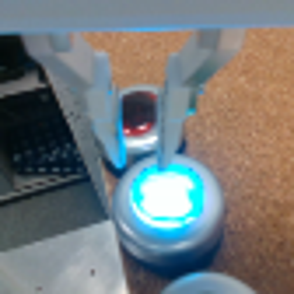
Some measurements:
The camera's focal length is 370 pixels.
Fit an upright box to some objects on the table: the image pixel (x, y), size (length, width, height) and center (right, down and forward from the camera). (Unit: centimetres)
round silver push light: [173, 218], [6.3, 6.1, 4.6], [1.3, 4.1, 22.4] cm

